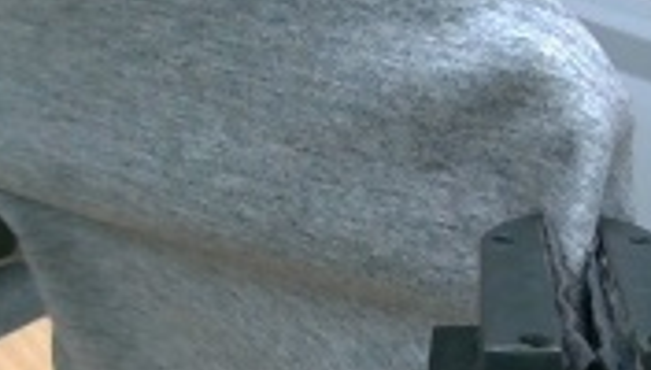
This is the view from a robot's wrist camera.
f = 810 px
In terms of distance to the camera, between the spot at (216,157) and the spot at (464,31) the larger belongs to the spot at (216,157).
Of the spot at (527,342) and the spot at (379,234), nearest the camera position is the spot at (527,342).
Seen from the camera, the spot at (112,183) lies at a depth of 169 millimeters.
